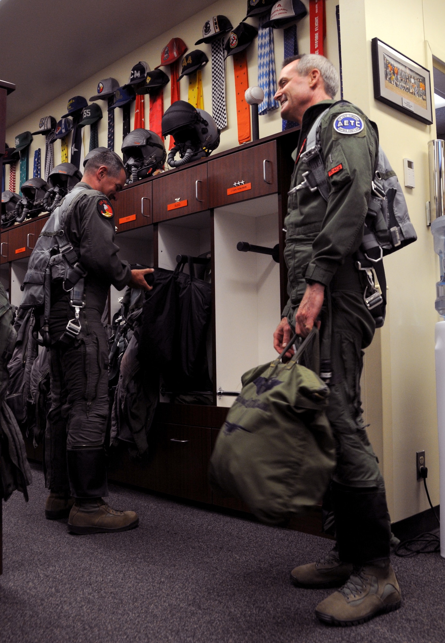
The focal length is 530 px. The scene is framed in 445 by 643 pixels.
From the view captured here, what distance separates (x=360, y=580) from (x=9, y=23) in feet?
14.6

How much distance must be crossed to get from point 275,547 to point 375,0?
2353 mm

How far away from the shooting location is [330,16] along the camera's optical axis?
3.06m

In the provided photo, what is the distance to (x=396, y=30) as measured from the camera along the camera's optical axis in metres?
2.41

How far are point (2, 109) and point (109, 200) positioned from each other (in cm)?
87

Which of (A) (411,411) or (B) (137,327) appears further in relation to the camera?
(B) (137,327)

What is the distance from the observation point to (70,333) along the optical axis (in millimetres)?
2391

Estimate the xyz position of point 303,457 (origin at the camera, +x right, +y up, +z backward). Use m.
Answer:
(0.20, -0.34, -1.34)

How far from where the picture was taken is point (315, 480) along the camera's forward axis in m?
1.34

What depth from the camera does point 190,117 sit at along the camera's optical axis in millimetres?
3068

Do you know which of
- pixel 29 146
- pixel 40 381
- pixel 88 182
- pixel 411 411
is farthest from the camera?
pixel 29 146

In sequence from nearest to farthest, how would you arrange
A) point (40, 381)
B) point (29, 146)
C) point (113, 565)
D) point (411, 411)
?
1. point (113, 565)
2. point (411, 411)
3. point (40, 381)
4. point (29, 146)

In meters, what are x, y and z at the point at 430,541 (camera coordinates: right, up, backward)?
(0.84, -0.89, -2.15)

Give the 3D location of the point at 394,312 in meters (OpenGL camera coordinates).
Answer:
(0.72, 0.04, -2.24)

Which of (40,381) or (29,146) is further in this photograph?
(29,146)

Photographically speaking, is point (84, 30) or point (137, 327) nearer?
point (137, 327)

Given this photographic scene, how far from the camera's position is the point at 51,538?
227 cm

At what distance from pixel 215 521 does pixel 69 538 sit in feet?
2.16

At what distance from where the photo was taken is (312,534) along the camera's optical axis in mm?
2262

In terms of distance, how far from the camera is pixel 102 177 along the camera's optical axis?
2.71m

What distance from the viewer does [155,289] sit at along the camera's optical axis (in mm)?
2848

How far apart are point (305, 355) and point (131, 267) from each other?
5.96 feet

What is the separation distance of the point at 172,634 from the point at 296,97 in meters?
1.77
